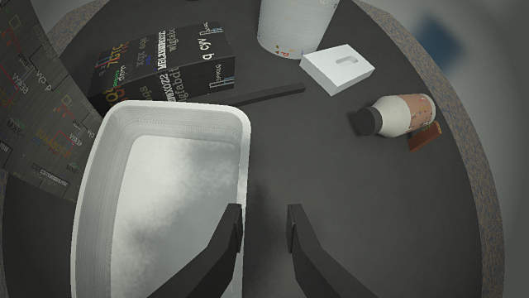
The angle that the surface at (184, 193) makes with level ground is 0 degrees.
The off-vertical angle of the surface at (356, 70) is 89 degrees.
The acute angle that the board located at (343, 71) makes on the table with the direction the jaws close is 37 degrees.
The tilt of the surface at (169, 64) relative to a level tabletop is 1 degree.
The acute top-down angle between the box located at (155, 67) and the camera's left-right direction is 21 degrees.
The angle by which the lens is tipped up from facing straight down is 27 degrees.
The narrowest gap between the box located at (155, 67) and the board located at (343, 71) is 10 cm.
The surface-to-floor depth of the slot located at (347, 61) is 1 cm.
